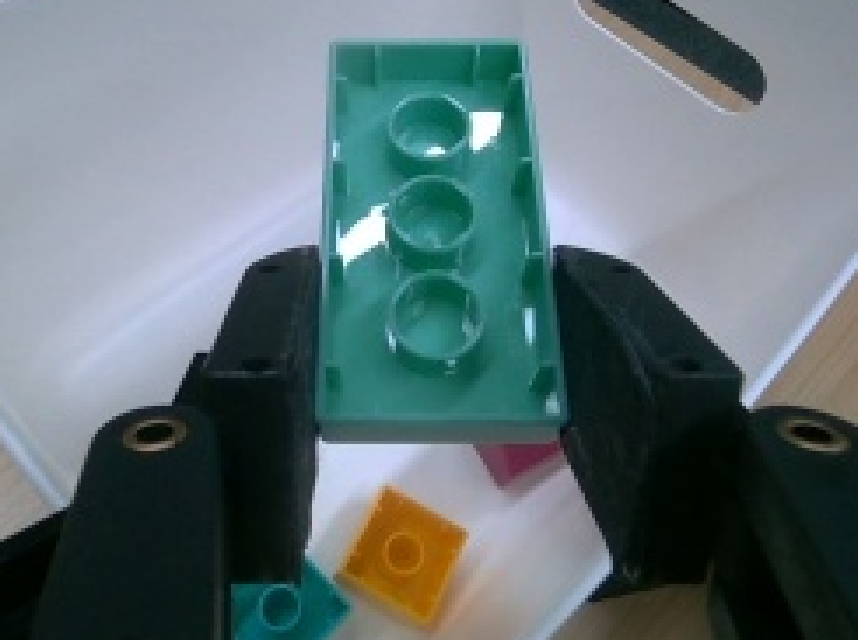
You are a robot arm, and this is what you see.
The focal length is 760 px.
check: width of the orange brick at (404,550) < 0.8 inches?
No.
